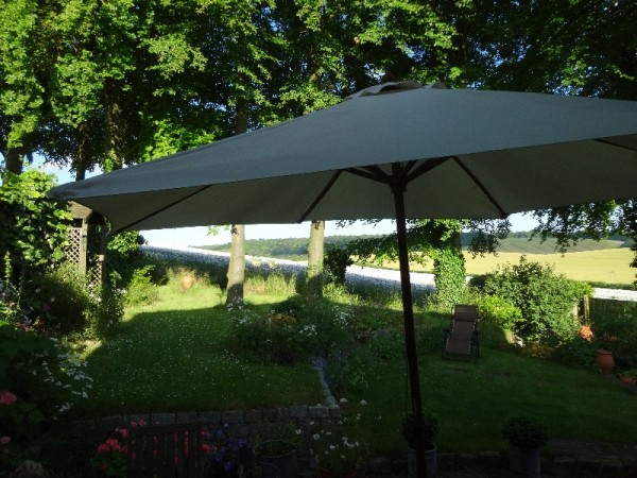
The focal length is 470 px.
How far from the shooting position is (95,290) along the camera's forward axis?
969cm

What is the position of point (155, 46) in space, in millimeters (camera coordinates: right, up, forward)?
(-4436, 5245, 12898)

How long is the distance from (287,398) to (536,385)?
442 cm

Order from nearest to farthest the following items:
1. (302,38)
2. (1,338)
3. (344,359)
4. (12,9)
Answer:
(1,338)
(344,359)
(12,9)
(302,38)

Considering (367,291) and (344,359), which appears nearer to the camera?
(344,359)

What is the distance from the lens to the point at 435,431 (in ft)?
14.2

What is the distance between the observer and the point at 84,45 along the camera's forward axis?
14.0m

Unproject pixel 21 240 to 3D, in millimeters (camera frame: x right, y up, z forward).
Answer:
(-5455, -29, 8711)

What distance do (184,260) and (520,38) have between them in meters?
16.8

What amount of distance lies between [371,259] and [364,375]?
35.1 ft

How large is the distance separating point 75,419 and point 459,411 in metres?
4.54

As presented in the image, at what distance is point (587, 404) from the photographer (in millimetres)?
6738

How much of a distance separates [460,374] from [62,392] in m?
6.07

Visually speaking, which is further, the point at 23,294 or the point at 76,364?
the point at 23,294

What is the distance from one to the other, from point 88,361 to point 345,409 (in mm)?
3803

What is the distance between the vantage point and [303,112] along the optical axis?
51.0 feet

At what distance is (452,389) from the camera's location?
23.6 feet

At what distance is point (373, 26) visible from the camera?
1569 cm

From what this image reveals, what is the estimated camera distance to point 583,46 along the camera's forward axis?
8906 millimetres

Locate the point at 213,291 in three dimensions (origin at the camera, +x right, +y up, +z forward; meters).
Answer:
(-3.38, -1.70, 15.30)

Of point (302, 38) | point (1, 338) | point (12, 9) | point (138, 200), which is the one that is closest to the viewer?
point (138, 200)

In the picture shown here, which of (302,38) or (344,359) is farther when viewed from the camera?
(302,38)

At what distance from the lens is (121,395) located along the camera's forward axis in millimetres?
5273
